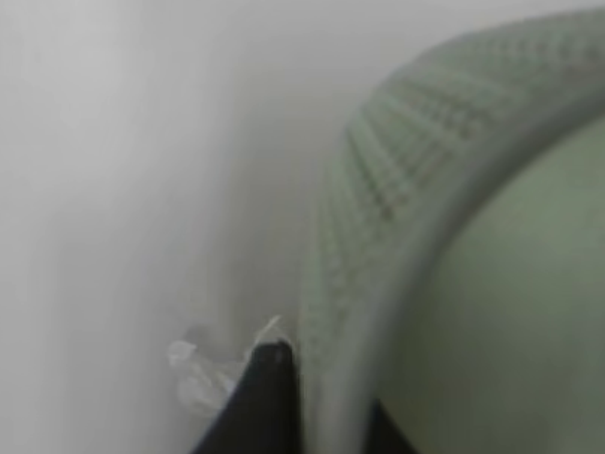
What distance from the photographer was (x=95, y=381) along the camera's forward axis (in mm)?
213

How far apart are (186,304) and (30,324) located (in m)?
0.044

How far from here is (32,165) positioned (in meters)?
0.195

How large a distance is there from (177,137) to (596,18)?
11.3cm

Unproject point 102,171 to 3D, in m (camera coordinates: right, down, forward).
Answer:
(-0.054, -0.015, 0.198)

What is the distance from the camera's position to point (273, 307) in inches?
8.40

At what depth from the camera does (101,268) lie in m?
0.205

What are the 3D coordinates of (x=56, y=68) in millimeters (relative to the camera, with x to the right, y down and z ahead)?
(-64, -41, 189)

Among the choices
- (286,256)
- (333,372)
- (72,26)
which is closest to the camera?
(333,372)

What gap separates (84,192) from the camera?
0.652 feet

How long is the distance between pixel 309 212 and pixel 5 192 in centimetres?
8.3

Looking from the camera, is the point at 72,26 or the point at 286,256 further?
the point at 286,256

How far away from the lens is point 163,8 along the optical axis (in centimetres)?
18.9

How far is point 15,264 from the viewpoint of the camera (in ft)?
0.662

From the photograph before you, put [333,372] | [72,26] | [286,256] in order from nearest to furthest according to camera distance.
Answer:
[333,372] → [72,26] → [286,256]

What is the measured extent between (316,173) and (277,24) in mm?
41

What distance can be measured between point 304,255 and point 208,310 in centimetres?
3.2

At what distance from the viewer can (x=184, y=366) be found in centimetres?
19.0

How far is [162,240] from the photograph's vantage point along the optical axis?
205mm

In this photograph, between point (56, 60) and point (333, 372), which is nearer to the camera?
point (333, 372)

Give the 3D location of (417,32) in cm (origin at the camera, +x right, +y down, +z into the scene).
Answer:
(3.1, -5.3, 19.9)

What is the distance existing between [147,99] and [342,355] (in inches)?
4.30

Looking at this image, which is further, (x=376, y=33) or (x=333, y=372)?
(x=376, y=33)
